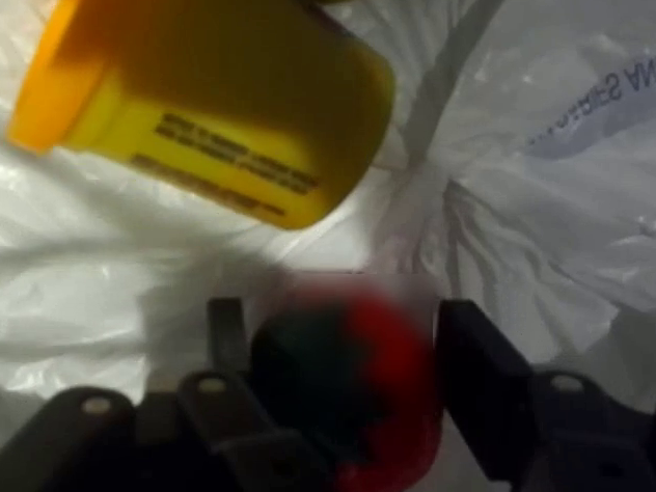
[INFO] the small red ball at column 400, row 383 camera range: 15.3 cm
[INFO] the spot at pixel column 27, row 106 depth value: 11.6 cm
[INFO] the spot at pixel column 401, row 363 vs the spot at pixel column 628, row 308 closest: the spot at pixel column 401, row 363
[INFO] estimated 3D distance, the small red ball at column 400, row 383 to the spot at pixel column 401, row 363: 0.4 cm
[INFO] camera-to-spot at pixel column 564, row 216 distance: 17.7 cm
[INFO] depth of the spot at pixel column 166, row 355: 18.2 cm
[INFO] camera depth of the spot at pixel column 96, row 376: 18.2 cm
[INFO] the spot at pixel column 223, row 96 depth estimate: 11.7 cm
